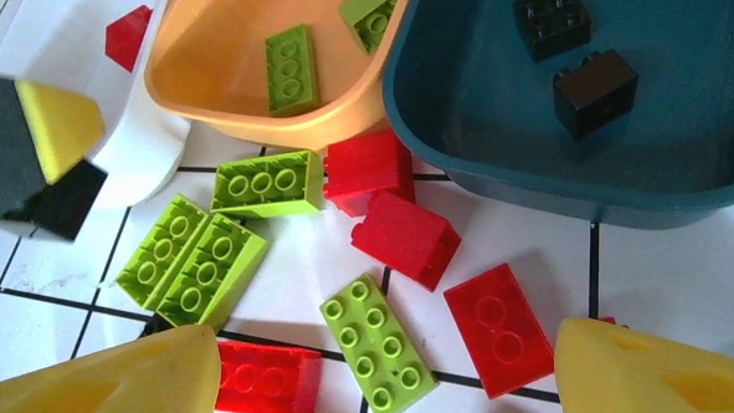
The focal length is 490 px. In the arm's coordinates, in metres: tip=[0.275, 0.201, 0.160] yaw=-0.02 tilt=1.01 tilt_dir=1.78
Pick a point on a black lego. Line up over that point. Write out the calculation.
Black lego: pixel (66, 203)
Where the gripper would land: (492, 393)
Gap right in the picture ~ -0.140 m
Gap up in the picture ~ 0.066 m
Picture right, in the arm's axes = (cos(yaw), sin(yaw)) = (cos(-0.02), sin(-0.02)) = (1.000, -0.020)
Picture up, in the arm's axes = (-sin(yaw), cos(yaw)) = (0.020, 1.000)
Move = gap right * picture right + gap up * picture up = -0.140 * (1.000, -0.020) + 0.066 * (0.020, 1.000) = (-0.139, 0.069) m
New position = tip + move = (0.275, 0.201) + (-0.139, 0.069) = (0.136, 0.270) m
Length of the move = sqrt((-0.139)**2 + 0.069**2) = 0.155 m
Lined up before moving (within 0.02 m)? 0.155 >= 0.02, so no
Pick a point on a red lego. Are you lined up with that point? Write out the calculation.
Red lego: pixel (128, 36)
Where the gripper would land: (492, 393)
Gap right in the picture ~ -0.234 m
Gap up in the picture ~ 0.249 m
Picture right, in the arm's axes = (cos(yaw), sin(yaw)) = (cos(-0.02), sin(-0.02)) = (1.000, -0.020)
Picture up, in the arm's axes = (-sin(yaw), cos(yaw)) = (0.020, 1.000)
Move = gap right * picture right + gap up * picture up = -0.234 * (1.000, -0.020) + 0.249 * (0.020, 1.000) = (-0.229, 0.254) m
New position = tip + move = (0.275, 0.201) + (-0.229, 0.254) = (0.046, 0.455) m
Length of the move = sqrt((-0.229)**2 + 0.254**2) = 0.342 m
Lined up (within 0.02 m)? 0.342 >= 0.02, so no
